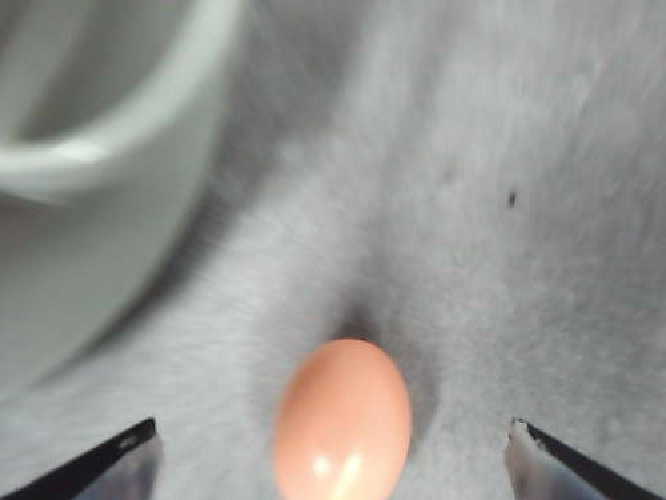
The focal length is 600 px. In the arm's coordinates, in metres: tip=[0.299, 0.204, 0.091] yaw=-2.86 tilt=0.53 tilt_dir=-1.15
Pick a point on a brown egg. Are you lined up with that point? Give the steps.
Brown egg: at (344, 419)
Where the gripper would land: (344, 428)
Offset right in the picture ≈ 0.000 m
Offset up in the picture ≈ 0.002 m
Picture right, in the arm's axes = (cos(yaw), sin(yaw)) = (cos(-2.86), sin(-2.86)) = (-0.961, -0.278)
Picture up, in the arm's axes = (-sin(yaw), cos(yaw)) = (0.278, -0.961)
Move = offset right × picture right + offset up × picture up = 0.000 × (-0.961, -0.278) + 0.002 × (0.278, -0.961) = (0.001, -0.002) m
New position = tip + move = (0.299, 0.204) + (0.001, -0.002) = (0.300, 0.202) m
Distance to move = √(0.001² + (-0.002)²) = 0.002 m
Lined up (within 0.02 m)? 0.002 < 0.02, so yes
